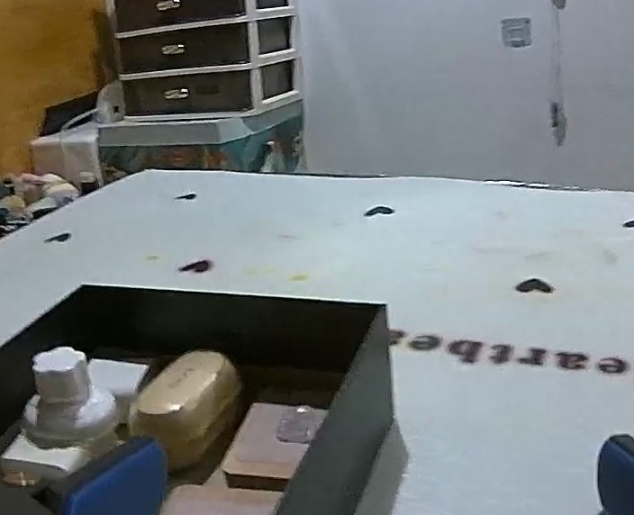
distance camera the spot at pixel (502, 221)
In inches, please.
That's 23.7 inches.

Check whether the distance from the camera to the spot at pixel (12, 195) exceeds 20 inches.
yes

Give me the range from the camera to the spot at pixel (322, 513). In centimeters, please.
Roughly 24.2 centimeters.

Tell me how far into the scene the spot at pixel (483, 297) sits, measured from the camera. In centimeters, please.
Looks like 46.7 centimeters.

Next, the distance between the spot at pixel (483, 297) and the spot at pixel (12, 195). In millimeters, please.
The distance is about 1045 millimeters.

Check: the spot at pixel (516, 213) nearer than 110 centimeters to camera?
yes

